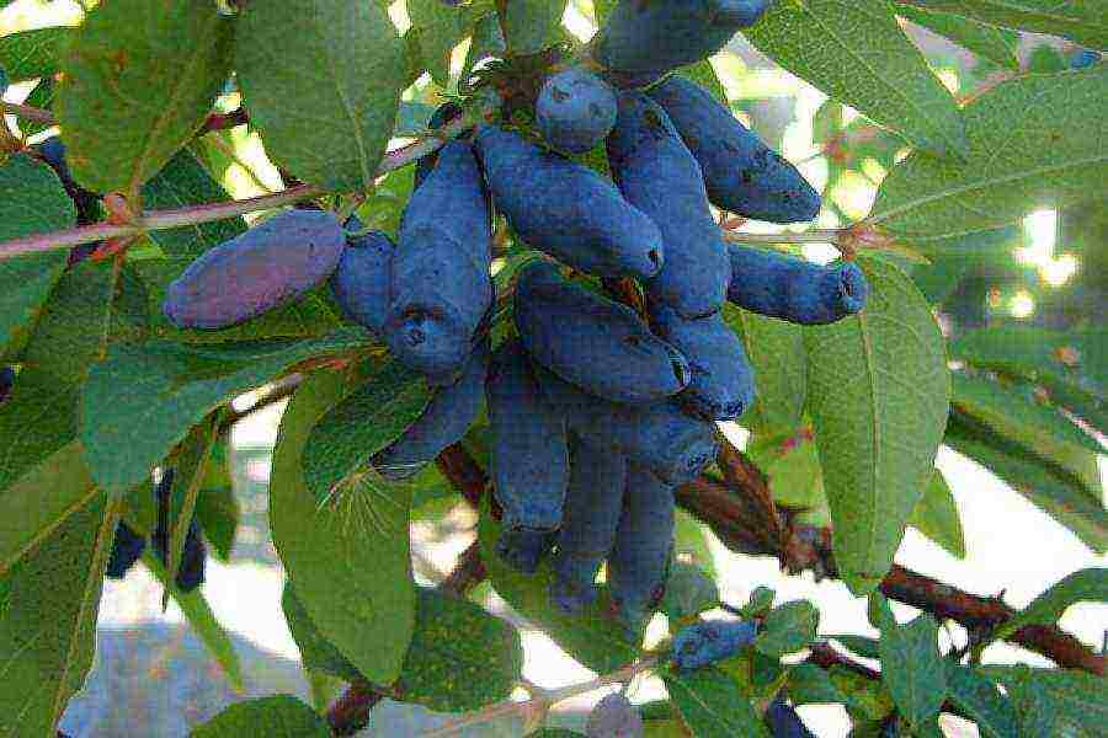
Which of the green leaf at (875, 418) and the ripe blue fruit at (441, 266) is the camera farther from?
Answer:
the green leaf
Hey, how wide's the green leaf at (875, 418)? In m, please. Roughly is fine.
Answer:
around 0.02 metres
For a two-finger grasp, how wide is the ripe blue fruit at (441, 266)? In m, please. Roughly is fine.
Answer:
around 0.01 metres
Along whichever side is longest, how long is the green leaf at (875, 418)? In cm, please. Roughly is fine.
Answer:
around 5 centimetres
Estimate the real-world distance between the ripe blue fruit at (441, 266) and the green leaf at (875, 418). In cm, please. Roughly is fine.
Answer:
around 10 centimetres
